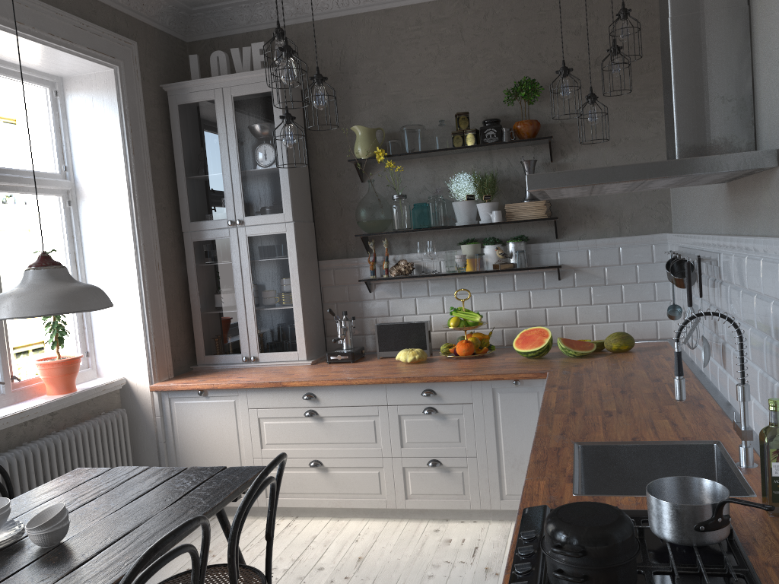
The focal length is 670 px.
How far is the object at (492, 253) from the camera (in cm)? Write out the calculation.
Opposite edges: (491, 236), (491, 270)
Real size ≈ 21.8 cm
Size in pixels = 270 - 236 = 34 px
Distance = focal length · real size / size in pixels = 670 · 21.8 / 34 = 429.6 cm
